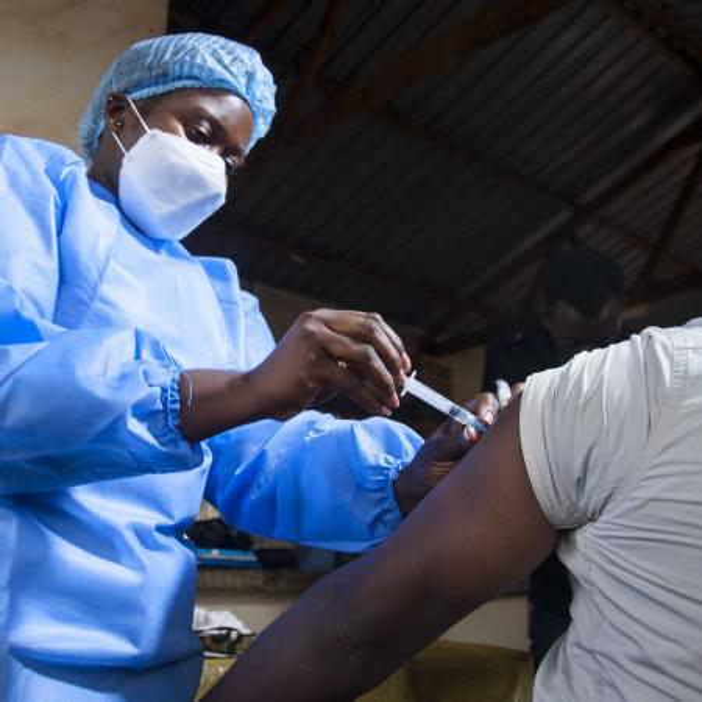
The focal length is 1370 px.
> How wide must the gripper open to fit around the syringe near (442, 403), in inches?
0.6 in
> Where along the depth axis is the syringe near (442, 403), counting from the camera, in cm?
157.5 cm
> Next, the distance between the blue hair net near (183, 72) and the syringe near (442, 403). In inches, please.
22.9 in
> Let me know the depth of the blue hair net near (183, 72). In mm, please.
1801 mm
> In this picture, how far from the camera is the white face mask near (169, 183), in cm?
173.9 cm
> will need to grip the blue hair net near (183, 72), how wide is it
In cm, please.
23.0 cm
